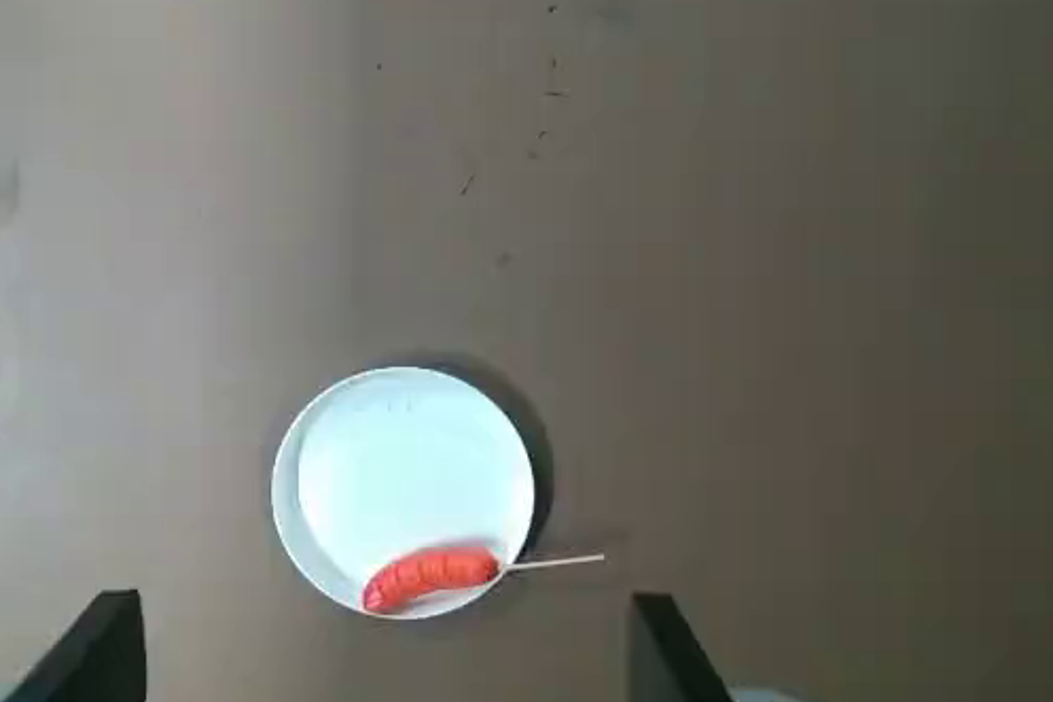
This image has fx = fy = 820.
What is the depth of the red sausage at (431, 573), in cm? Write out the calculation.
True span: about 9.6 cm
Opposite edges: (362, 595), (491, 554)
Apparent span = sqrt((491 - 362)^2 + (595 - 554)^2) = 135 px
Depth = focal length * true span / apparent span = 820 * 9.6 / 135 = 58.3 cm
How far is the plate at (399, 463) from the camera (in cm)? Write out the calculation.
True span: about 18.2 cm
Opposite edges: (276, 521), (521, 439)
Apparent span = sqrt((521 - 276)^2 + (521 - 439)^2) = 258 px
Depth = focal length * true span / apparent span = 820 * 18.2 / 258 = 57.8 cm
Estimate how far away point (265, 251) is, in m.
0.572
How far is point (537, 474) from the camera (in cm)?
58.9
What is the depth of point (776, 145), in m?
0.561
